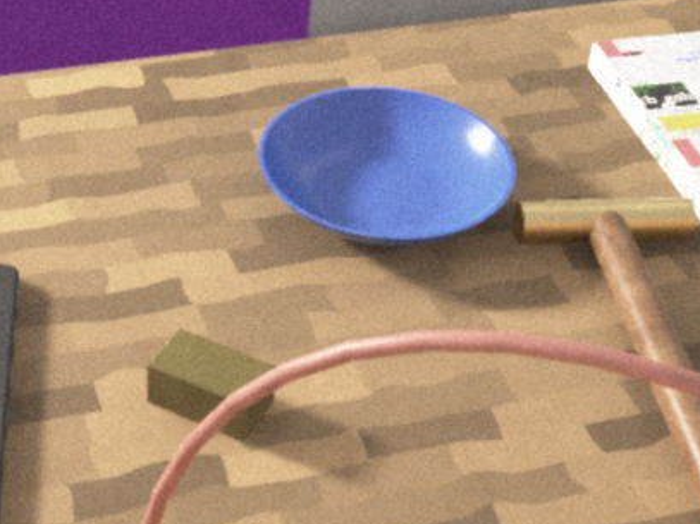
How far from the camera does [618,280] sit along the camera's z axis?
0.918 m

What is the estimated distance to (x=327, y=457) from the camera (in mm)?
812

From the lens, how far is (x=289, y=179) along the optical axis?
3.214 ft

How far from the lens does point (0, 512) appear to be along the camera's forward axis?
0.761m

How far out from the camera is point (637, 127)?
1.074 m

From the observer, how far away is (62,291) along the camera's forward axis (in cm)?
89.6

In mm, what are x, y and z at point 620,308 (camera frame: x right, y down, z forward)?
(160, 28, 912)

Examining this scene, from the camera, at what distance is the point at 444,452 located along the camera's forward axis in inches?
32.42

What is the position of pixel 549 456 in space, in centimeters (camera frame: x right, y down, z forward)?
(10.8, 10.6, 82.9)

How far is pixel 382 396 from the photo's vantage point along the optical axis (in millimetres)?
852

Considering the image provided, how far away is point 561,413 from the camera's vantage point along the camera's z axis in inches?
33.67
